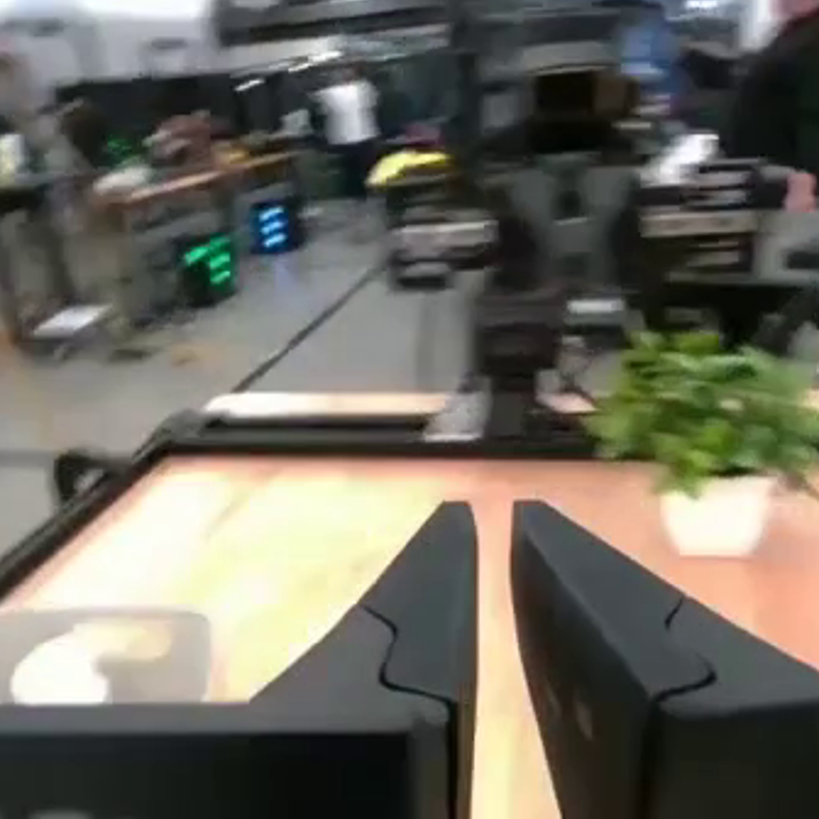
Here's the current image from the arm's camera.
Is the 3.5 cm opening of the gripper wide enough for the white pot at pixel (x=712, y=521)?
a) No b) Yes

a)

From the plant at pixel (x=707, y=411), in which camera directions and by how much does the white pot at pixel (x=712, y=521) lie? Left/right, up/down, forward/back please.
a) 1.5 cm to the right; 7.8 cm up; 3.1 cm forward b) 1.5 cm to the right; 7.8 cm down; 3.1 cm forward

b)

